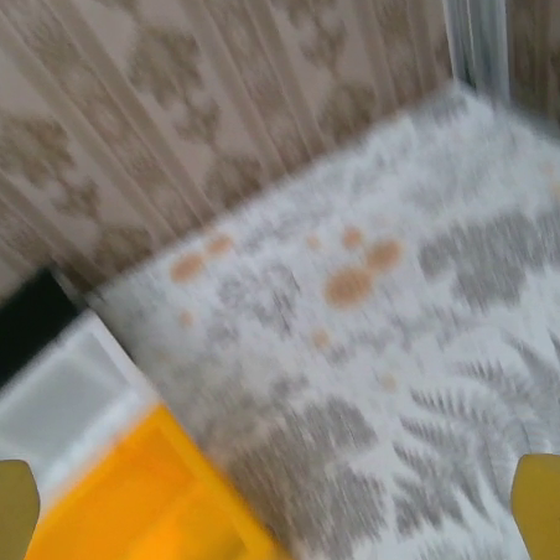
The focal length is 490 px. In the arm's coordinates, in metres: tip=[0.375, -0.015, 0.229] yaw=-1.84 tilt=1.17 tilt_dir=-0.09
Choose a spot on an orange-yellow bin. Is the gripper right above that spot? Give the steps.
Orange-yellow bin: pixel (154, 522)
Spot straight below the gripper: below the picture
Error right in the picture ≈ -0.185 m
Error up in the picture ≈ 0.064 m
Picture right, in the arm's axes = (cos(yaw), sin(yaw)) = (cos(-1.84), sin(-1.84)) = (-0.266, -0.964)
Picture up, in the arm's axes = (-sin(yaw), cos(yaw)) = (0.964, -0.266)
Move = error right × picture right + error up × picture up = -0.185 × (-0.266, -0.964) + 0.064 × (0.964, -0.266) = (0.111, 0.161) m
Goal = tip + move = (0.375, -0.015) + (0.111, 0.161) = (0.486, 0.146) m
Length of the move = √(0.111² + 0.161²) = 0.196 m
Lined up (within 0.02 m)? 0.196 ≥ 0.02, so no
